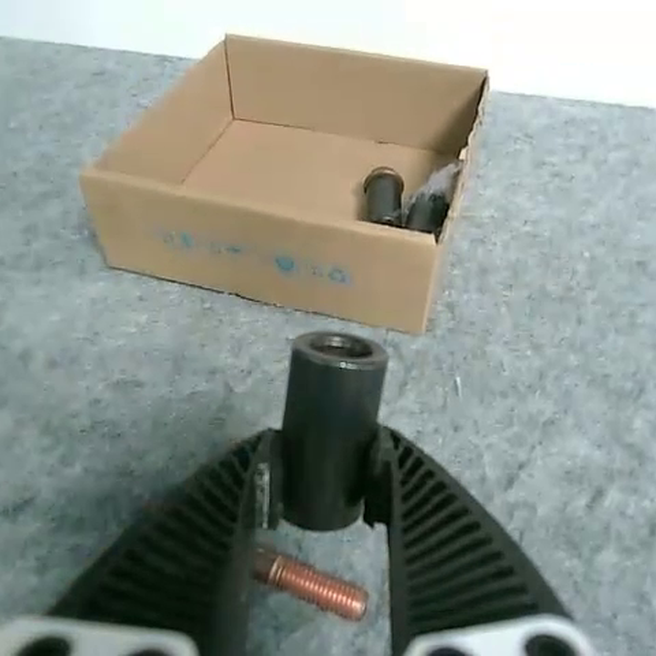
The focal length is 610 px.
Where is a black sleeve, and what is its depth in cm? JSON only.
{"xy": [332, 397], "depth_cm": 11.9}
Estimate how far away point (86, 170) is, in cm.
25.3
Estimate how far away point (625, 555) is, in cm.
19.6
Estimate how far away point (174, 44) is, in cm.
45.0
